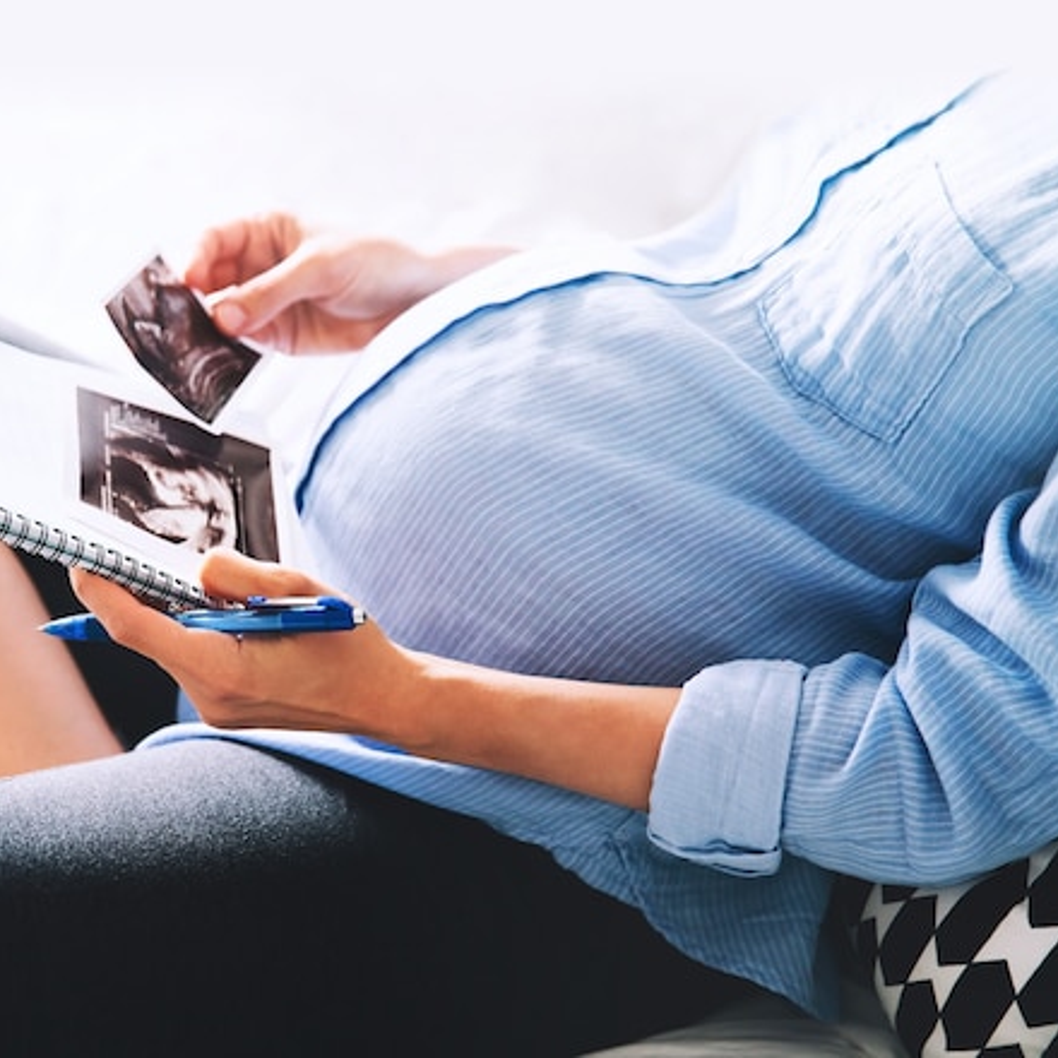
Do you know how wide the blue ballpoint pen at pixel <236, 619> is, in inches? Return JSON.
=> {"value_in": 0.4}
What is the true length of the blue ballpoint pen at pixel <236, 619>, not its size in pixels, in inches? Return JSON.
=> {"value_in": 5.1}
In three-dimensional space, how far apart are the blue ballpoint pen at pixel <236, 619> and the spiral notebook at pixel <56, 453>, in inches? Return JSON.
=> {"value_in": 4.7}
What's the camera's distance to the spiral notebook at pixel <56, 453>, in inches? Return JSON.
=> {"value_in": 42.8}
